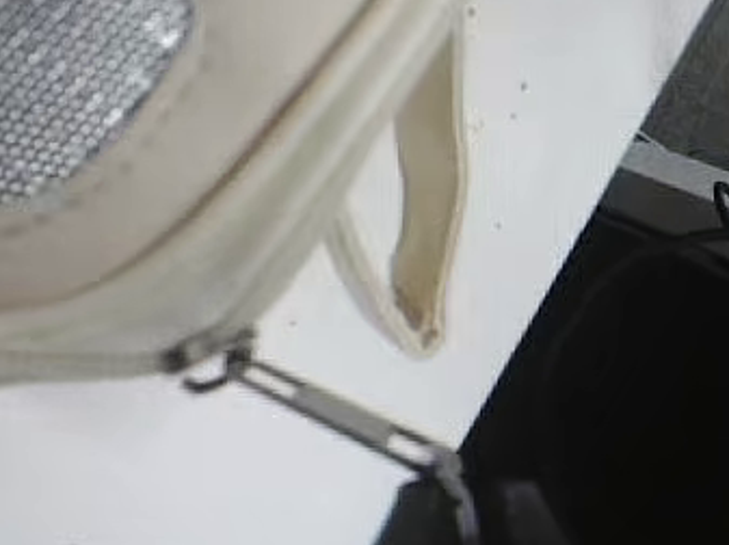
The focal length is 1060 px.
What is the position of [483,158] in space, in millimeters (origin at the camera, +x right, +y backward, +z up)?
(33, -294, 32)

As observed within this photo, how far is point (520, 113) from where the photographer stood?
0.956 feet

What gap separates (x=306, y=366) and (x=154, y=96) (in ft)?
0.251

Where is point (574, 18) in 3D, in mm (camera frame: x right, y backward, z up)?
(58, -289, 70)

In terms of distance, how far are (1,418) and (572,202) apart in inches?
6.23

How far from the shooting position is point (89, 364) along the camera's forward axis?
25.5 centimetres

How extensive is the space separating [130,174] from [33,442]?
66 millimetres

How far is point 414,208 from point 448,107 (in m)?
0.030

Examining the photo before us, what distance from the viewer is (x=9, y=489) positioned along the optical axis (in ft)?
0.829

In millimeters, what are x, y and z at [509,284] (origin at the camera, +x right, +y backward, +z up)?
(41, -298, -3)

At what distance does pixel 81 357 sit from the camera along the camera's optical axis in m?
0.253

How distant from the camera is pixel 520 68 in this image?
11.39 inches

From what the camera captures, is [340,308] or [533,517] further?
[340,308]

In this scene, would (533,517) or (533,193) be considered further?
(533,193)

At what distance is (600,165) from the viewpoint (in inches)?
11.73

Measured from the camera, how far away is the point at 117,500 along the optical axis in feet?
0.845

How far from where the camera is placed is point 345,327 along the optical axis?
27.6 cm

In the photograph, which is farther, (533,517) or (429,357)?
(429,357)

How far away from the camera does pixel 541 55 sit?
0.290 m

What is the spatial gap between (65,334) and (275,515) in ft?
0.224

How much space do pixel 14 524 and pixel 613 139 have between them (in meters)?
0.184
